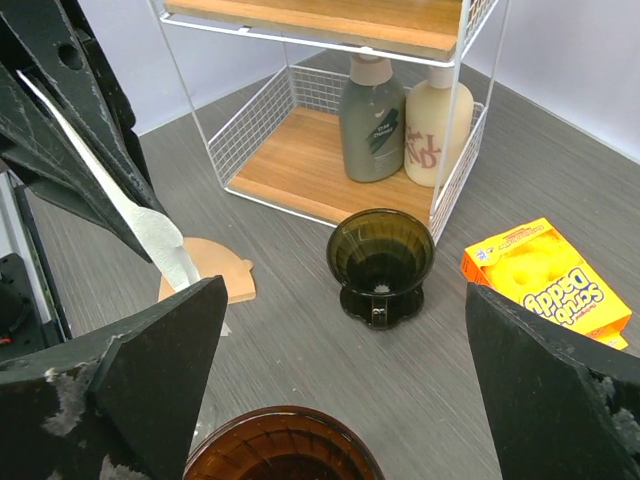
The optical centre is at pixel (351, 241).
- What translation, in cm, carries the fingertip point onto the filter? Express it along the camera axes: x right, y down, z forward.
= (-7.8, -2.3, 1.5)
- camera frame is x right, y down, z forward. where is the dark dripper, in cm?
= (3.2, 2.1, 48.4)
